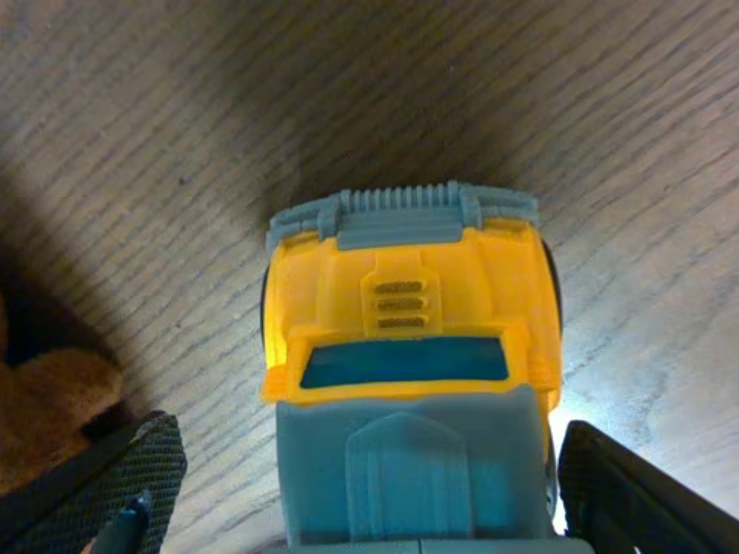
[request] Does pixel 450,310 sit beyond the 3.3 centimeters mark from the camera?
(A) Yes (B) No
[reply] A
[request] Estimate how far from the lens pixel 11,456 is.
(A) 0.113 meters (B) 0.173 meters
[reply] A
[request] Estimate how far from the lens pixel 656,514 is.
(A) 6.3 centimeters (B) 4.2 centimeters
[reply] A
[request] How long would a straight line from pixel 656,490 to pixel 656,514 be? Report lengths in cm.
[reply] 0.4 centimeters.
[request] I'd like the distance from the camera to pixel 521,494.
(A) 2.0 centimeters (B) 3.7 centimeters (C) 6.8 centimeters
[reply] C
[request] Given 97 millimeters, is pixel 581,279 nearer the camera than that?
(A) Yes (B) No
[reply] B
